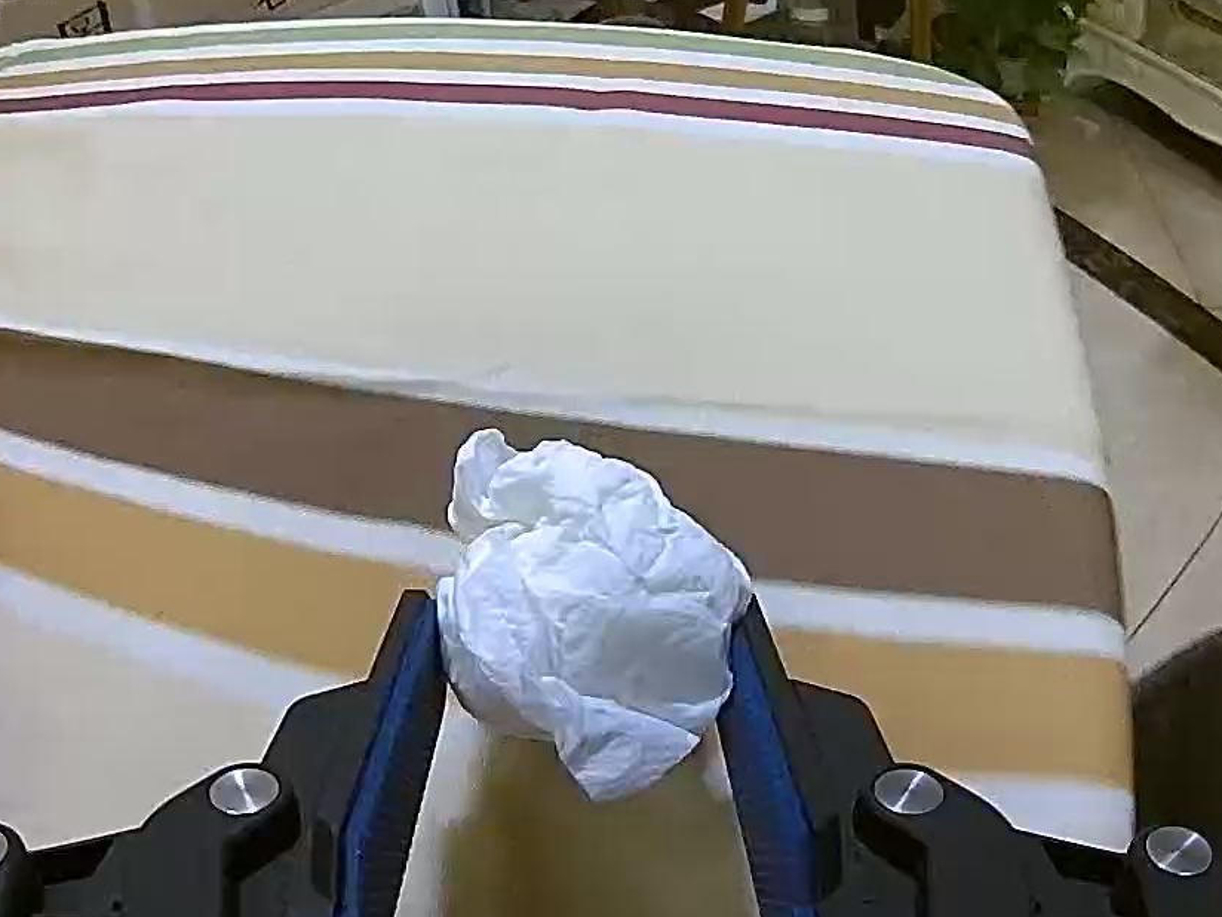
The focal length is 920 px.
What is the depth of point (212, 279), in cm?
22.0
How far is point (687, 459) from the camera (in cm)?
17.2
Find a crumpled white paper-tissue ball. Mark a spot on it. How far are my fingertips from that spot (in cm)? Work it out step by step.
Where the fingertips would meet: at (589, 648), depth ≈ 12.9 cm
Crumpled white paper-tissue ball: at (588, 609), depth ≈ 10.2 cm
Ahead = object depth − fingertip depth = 10.2 − 12.9 = -2.7 cm
Right of the fingertips ≈ 0.0 cm
Down from the fingertips ≈ -1.2 cm
Distance = √(ahead² + right² + down²) = √((-2.7)² + 0.0² + (-1.2)²) = 3.0 cm
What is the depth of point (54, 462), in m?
0.182
